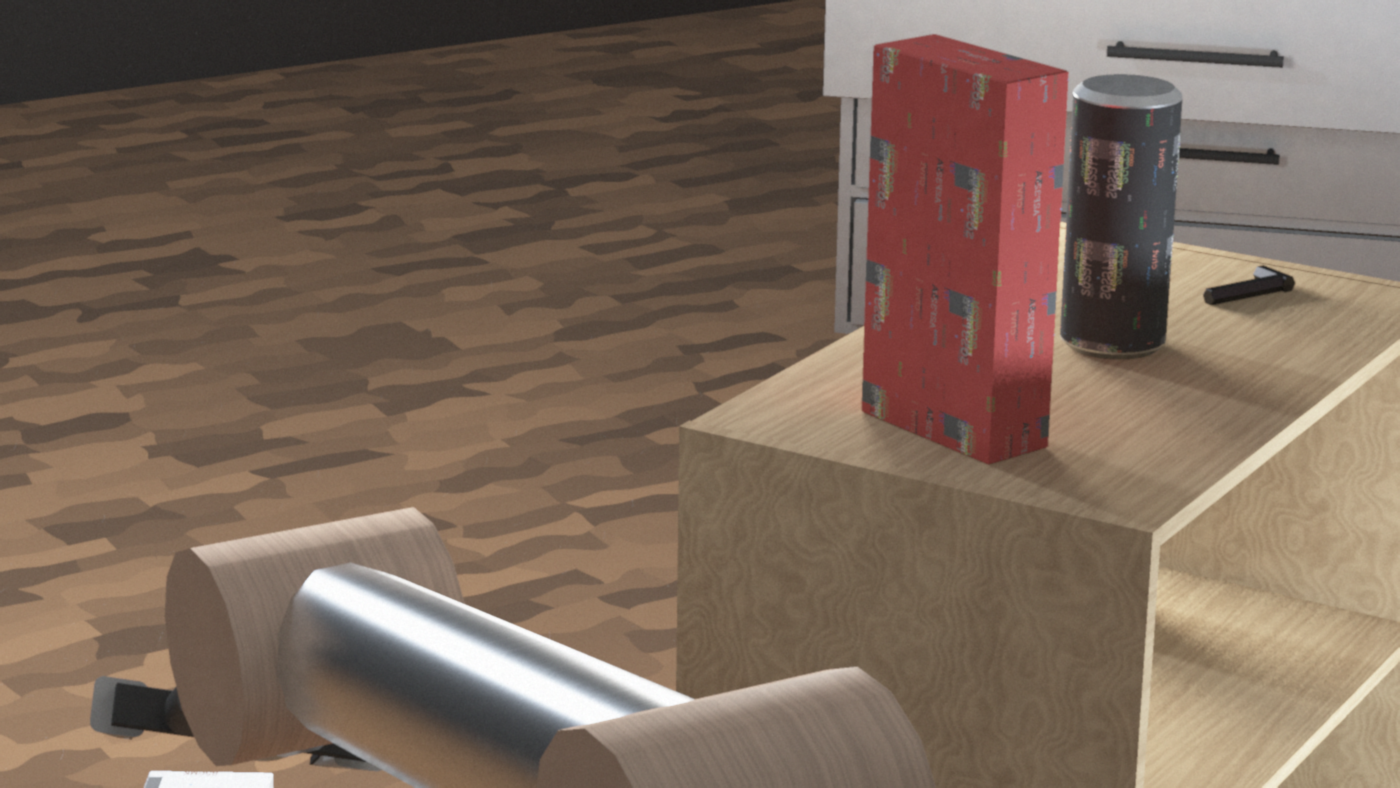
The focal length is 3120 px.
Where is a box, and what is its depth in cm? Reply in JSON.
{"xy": [963, 244], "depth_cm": 139.1}
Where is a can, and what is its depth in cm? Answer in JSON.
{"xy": [1120, 215], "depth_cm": 152.0}
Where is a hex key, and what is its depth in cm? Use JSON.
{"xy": [1251, 287], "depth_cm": 164.3}
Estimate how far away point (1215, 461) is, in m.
1.417
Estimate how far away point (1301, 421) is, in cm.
147.7
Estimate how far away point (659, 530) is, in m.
2.859
